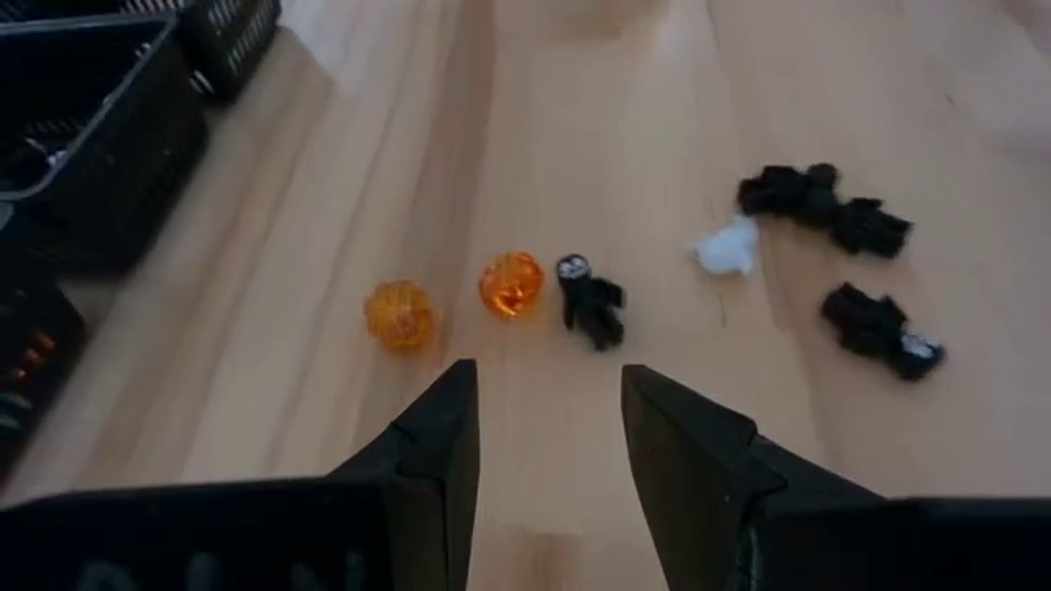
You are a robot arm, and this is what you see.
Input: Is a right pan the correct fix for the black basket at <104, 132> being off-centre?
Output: No.
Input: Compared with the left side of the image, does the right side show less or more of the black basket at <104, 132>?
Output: Less.
